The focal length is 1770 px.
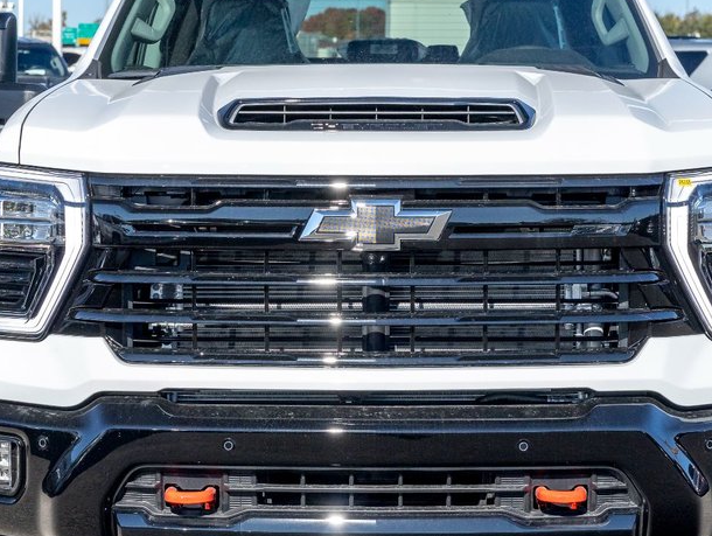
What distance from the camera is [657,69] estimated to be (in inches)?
216

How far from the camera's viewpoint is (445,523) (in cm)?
407

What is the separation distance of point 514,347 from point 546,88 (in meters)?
0.81

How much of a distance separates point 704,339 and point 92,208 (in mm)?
1472

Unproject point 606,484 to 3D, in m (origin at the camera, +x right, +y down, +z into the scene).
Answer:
(0.58, 0.50, 4.11)

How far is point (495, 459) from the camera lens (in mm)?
4062

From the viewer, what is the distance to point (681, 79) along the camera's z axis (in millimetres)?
5236

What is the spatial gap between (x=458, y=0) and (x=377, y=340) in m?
2.09

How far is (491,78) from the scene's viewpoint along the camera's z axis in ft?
15.6

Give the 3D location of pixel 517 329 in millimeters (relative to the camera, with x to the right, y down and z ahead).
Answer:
(386, 148, 4232)

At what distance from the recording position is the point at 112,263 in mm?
4200

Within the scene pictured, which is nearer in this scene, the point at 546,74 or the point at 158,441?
the point at 158,441

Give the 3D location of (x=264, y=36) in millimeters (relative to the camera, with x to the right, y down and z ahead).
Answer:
(-300, -758, 5817)

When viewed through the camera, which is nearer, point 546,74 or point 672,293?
point 672,293

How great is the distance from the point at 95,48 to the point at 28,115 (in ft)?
4.19

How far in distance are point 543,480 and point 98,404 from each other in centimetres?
105

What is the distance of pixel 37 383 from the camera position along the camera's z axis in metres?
4.17

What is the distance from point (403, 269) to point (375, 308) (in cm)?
12

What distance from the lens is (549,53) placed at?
5.59 m

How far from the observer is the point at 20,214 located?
168 inches
